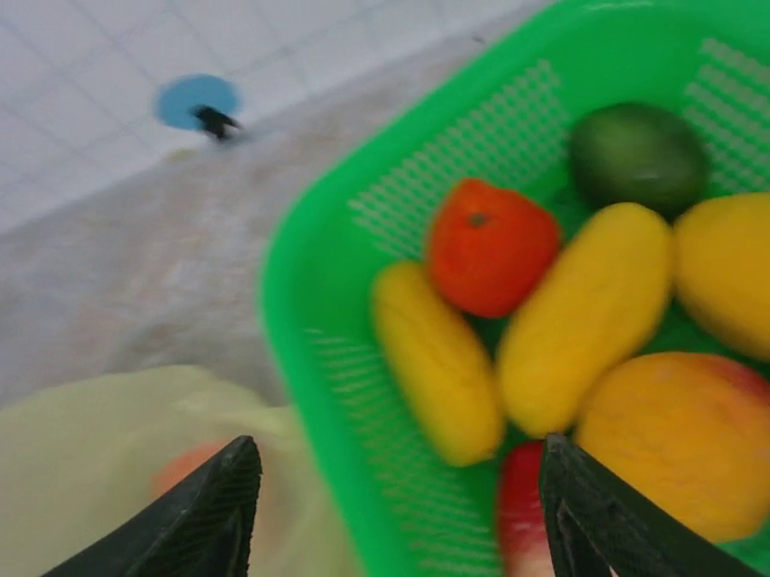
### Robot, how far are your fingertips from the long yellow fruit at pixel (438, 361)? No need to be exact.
about 14 cm

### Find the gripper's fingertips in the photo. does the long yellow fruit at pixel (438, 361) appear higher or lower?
higher

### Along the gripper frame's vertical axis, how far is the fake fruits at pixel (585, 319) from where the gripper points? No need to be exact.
down: 3 cm

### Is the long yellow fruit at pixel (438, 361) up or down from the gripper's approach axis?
down

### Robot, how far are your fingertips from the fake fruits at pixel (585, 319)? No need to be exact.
about 15 cm

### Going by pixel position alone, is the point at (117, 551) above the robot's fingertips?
no

